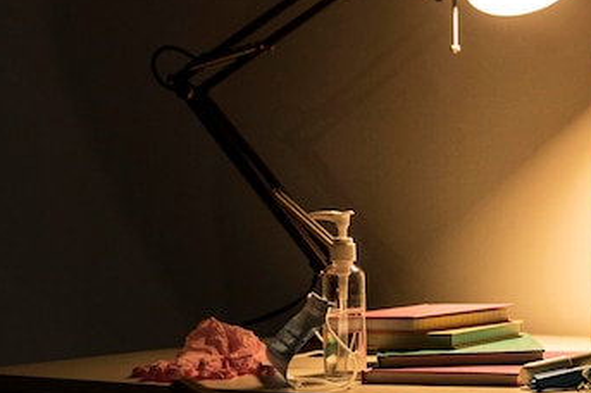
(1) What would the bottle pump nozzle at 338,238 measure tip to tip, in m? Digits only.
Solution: 0.059
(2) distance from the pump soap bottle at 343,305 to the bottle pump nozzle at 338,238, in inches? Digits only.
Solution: 2.4
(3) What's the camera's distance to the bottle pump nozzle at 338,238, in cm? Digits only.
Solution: 174.0
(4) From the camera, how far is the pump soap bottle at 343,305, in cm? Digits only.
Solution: 173.0
